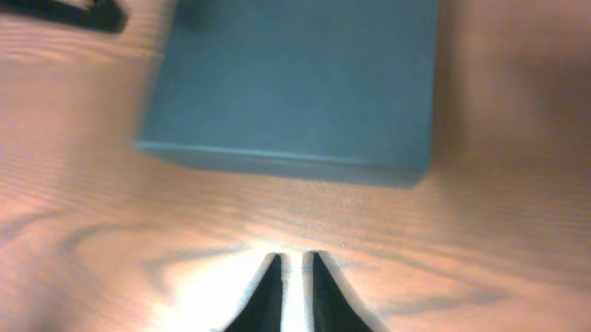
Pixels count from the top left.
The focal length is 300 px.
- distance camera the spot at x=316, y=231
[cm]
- I'd say 25.6 cm.
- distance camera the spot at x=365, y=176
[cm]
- I'd say 21.4 cm.
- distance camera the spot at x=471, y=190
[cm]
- I'd say 23.1 cm.
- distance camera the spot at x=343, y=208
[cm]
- I'd say 25.4 cm.
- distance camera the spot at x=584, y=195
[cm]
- I'd say 21.1 cm.
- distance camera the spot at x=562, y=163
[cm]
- I'd say 21.8 cm.
